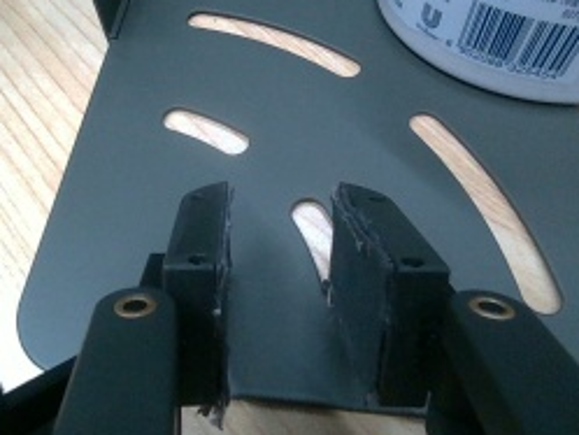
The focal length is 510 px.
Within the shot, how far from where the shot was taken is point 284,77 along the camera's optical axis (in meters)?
0.143

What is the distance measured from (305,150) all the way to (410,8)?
0.156ft

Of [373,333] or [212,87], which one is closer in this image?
[373,333]

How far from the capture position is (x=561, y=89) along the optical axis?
13.1cm

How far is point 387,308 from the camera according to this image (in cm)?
7.3

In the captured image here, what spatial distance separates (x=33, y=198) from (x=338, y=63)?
0.301 ft

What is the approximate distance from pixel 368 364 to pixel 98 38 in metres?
0.130

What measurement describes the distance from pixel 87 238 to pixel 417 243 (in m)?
0.077

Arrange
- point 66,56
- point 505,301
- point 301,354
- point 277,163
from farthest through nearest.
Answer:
1. point 66,56
2. point 277,163
3. point 301,354
4. point 505,301

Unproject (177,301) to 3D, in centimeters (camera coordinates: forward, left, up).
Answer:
(6.8, 1.5, -1.1)

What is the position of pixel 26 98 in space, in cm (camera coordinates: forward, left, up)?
(14.0, 7.7, 3.5)

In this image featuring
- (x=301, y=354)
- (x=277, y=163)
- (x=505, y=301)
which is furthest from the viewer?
(x=277, y=163)

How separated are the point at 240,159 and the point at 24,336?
0.214 feet

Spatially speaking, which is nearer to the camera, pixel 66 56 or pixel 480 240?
pixel 480 240

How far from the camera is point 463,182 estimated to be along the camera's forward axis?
0.127 m

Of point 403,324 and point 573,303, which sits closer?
point 403,324

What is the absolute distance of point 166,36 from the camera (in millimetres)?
152

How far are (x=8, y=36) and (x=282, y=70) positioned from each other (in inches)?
3.60

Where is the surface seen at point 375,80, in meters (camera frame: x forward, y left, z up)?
(0.143, -0.023, 0.038)

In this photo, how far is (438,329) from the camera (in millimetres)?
74

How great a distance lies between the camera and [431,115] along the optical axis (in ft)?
0.448

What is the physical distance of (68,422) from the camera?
0.154 ft

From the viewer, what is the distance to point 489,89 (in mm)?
138
